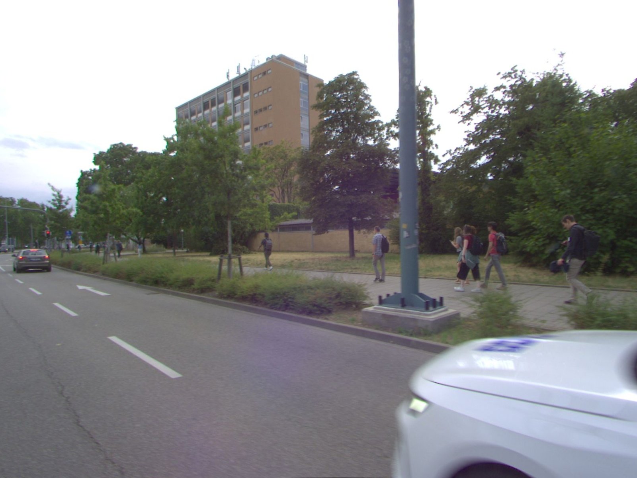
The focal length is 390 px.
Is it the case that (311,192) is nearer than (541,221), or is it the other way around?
(541,221)

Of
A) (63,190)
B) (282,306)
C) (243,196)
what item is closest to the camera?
(282,306)

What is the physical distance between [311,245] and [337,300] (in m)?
31.8

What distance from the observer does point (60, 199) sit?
3322 centimetres

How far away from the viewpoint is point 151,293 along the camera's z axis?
1331cm

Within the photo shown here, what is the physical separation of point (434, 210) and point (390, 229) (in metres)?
7.06

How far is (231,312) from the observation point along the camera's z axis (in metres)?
9.23

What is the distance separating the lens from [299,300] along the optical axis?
774cm

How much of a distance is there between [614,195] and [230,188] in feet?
38.4

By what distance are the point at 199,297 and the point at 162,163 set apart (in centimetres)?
2522

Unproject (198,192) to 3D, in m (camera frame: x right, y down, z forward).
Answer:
(-10.24, -3.83, 34.02)

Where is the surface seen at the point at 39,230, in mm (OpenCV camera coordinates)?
(-34510, -1022, 50252)

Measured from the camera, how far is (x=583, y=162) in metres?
11.4

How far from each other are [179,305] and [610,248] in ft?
40.9

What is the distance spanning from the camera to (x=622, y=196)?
11.4m

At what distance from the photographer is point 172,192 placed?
33276 mm

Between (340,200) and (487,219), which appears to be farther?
(487,219)

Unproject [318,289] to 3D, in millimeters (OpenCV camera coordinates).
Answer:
(-2, 1055, 8510)

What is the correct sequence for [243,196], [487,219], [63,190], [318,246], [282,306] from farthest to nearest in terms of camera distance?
1. [318,246]
2. [63,190]
3. [487,219]
4. [243,196]
5. [282,306]

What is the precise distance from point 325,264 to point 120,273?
9.55 m

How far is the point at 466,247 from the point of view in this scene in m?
9.73

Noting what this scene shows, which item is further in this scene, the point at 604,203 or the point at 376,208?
the point at 376,208

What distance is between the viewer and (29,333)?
7256 millimetres
